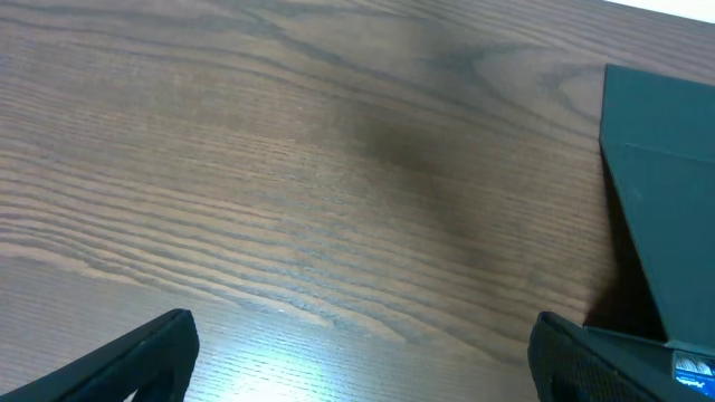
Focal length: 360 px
Pixel 521,137 and pixel 523,160: distance, in metres? -> Pixel 523,160 lies at a distance from pixel 521,137 of about 0.021 m.
Is pixel 695,31 nearer to the camera than pixel 227,375, or the other way round? -> Looking at pixel 227,375 and pixel 695,31, the camera sits closer to pixel 227,375.
Estimate the distance between the camera and pixel 523,160. (Unit: metres) -> The camera sees pixel 523,160 at a depth of 0.325 m.
Are the camera and pixel 226,36 more than 0.17 m apart? -> Yes.
Tell me the distance from the viewpoint to pixel 521,137. (Unit: metres) -> The camera is separated from pixel 521,137 by 0.329 m.
What depth does the camera see pixel 675,222 at, in metres? -> The depth of pixel 675,222 is 0.308 m.
Estimate how far from the lens pixel 647,211 is. (Unit: metres) -> Along the camera's viewing axis, pixel 647,211 is 0.305 m out.
